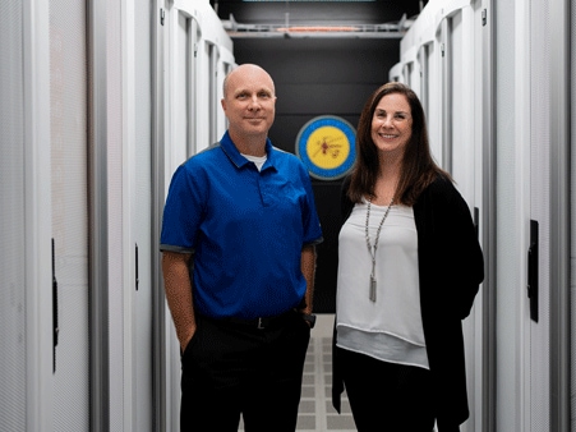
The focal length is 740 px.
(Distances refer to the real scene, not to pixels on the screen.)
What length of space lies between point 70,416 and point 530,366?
145cm

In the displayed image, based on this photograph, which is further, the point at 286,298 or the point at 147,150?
the point at 147,150

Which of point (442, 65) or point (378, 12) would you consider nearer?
point (442, 65)

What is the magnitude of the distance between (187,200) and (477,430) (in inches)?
73.3

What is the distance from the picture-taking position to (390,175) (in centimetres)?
247

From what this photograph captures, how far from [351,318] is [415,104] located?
74cm

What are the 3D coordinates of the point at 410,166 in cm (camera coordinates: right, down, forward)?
(40, -16, 241)

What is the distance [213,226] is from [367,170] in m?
0.56

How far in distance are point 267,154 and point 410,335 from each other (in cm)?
86

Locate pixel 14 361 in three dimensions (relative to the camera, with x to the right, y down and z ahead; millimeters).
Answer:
(-566, 300, 1554)

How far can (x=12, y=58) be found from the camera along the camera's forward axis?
1.52m

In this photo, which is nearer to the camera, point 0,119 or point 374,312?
point 0,119

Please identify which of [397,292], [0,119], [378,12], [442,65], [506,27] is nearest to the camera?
[0,119]

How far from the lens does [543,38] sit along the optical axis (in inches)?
90.8

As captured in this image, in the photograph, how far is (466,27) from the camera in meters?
3.46

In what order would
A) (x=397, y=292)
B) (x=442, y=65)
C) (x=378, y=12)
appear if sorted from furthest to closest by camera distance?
(x=378, y=12), (x=442, y=65), (x=397, y=292)

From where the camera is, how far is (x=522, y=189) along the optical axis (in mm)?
2462

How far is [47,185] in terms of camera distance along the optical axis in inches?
66.9

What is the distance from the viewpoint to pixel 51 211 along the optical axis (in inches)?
72.1

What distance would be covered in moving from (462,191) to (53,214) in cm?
227

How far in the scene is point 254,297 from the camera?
2.50 metres

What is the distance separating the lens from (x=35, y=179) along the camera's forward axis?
160 centimetres

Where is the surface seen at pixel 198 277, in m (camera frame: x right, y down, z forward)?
(-0.31, 0.21, 2.57)
